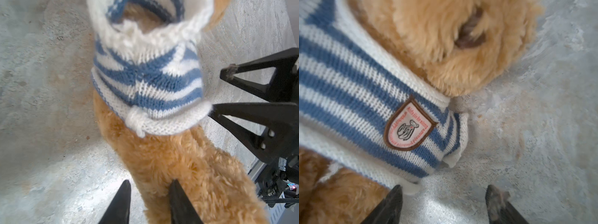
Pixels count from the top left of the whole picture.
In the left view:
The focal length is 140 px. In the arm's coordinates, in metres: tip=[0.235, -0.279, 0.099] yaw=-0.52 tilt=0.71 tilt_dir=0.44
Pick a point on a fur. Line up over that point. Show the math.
Fur: at (184, 163)
Where the gripper would land: (148, 187)
Offset right in the image ~ 0.017 m
Offset up in the image ~ 0.016 m
Image right, in the arm's axes = (cos(yaw), sin(yaw)) = (cos(-0.52), sin(-0.52)) = (0.868, -0.497)
Image up, in the arm's axes = (-sin(yaw), cos(yaw)) = (0.497, 0.868)
Move = offset right * image right + offset up * image up = 0.017 * (0.868, -0.497) + 0.016 * (0.497, 0.868) = (0.023, 0.005) m
Goal = tip + move = (0.235, -0.279) + (0.023, 0.005) = (0.258, -0.274) m
Length of the move = sqrt(0.023**2 + 0.005**2) = 0.024 m
Lined up before moving (within 0.02 m)? 0.024 >= 0.02, so no
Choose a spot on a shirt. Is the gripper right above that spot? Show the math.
Shirt: at (146, 81)
Where the gripper would land: (148, 187)
Offset right in the image ~ -0.014 m
Offset up in the image ~ 0.059 m
Image right, in the arm's axes = (cos(yaw), sin(yaw)) = (cos(-0.52), sin(-0.52)) = (0.868, -0.497)
Image up, in the arm's axes = (-sin(yaw), cos(yaw)) = (0.497, 0.868)
Move = offset right * image right + offset up * image up = -0.014 * (0.868, -0.497) + 0.059 * (0.497, 0.868) = (0.017, 0.058) m
Goal = tip + move = (0.235, -0.279) + (0.017, 0.058) = (0.252, -0.221) m
Length of the move = sqrt(0.017**2 + 0.058**2) = 0.060 m
Lined up (within 0.02 m)? 0.060 >= 0.02, so no
